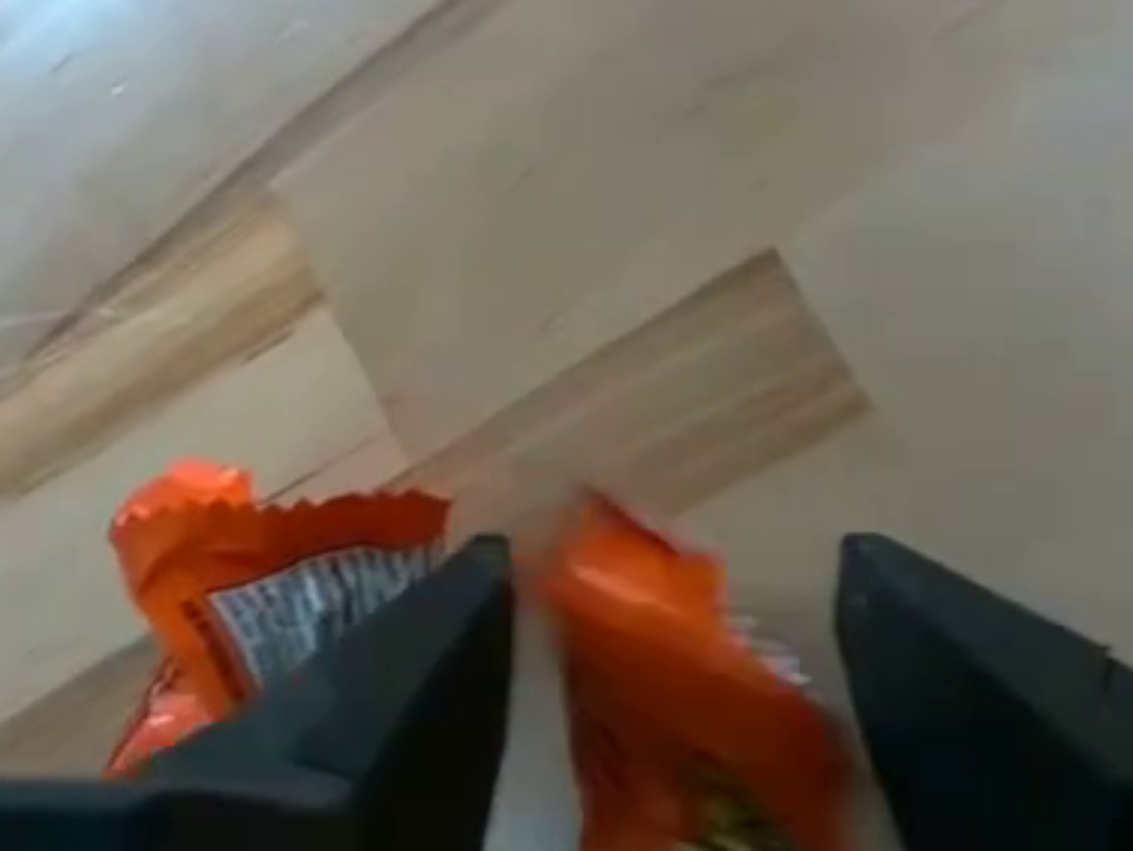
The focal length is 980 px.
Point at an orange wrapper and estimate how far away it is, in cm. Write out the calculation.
Position in the image: (707, 747)
Edges: (571, 735), (816, 706)
Span in pixels = √((816 − 571)² + (735 − 706)²) = 247 px
True span ≈ 2.4 cm
Distance = focal length × true span ÷ span in pixels = 980 × 2.4 ÷ 247 = 9.5 cm
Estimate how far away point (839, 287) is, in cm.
10.7
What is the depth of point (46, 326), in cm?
13.8
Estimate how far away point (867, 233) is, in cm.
10.7
